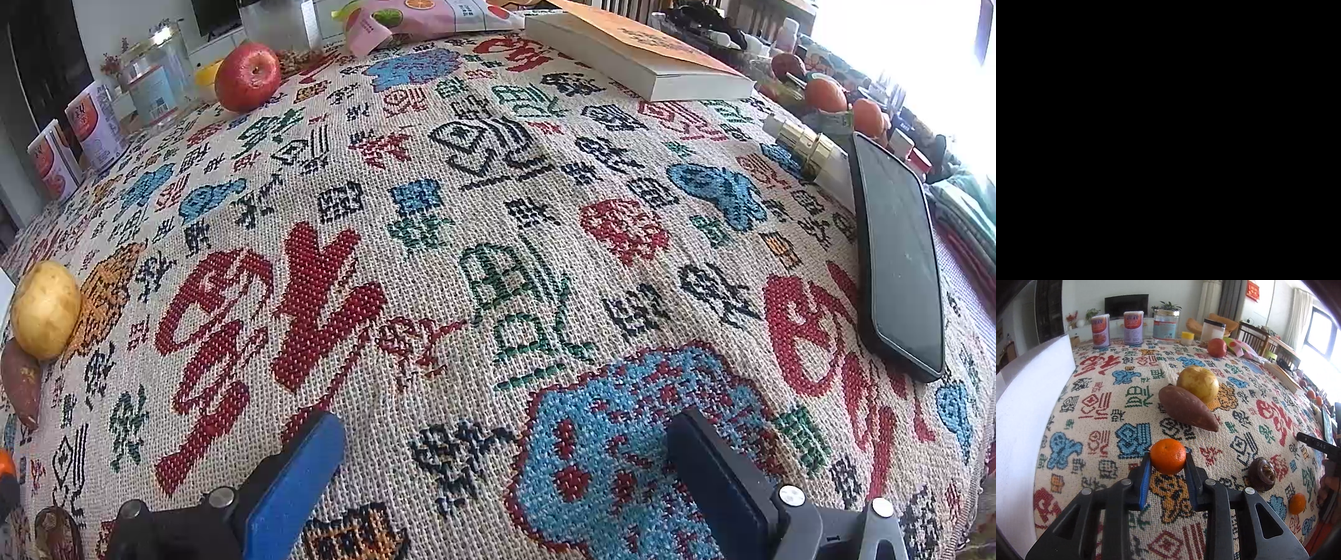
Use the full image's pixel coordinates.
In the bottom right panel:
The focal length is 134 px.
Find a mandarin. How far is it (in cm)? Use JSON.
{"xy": [1168, 456], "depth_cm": 9.8}
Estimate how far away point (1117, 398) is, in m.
0.203
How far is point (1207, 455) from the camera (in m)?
0.152
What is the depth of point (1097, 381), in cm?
23.2
